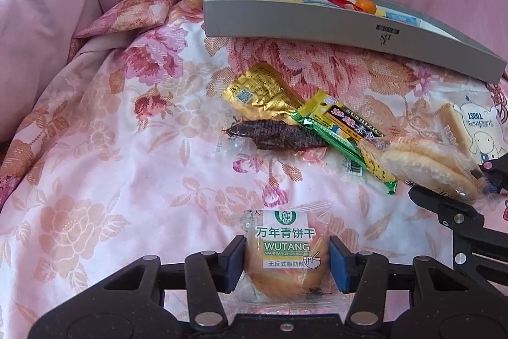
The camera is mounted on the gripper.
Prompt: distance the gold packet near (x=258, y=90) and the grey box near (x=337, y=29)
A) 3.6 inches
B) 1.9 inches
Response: A) 3.6 inches

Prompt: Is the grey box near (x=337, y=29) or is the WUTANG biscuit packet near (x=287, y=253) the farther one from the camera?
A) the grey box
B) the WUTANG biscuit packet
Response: A) the grey box

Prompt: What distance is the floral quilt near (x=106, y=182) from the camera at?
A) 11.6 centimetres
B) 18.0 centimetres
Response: B) 18.0 centimetres

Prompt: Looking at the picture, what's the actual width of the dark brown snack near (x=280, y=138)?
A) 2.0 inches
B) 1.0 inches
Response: B) 1.0 inches

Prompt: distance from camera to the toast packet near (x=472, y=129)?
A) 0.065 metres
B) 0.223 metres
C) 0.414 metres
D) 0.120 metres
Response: B) 0.223 metres

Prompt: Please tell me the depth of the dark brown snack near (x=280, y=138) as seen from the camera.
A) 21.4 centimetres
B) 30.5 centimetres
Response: A) 21.4 centimetres

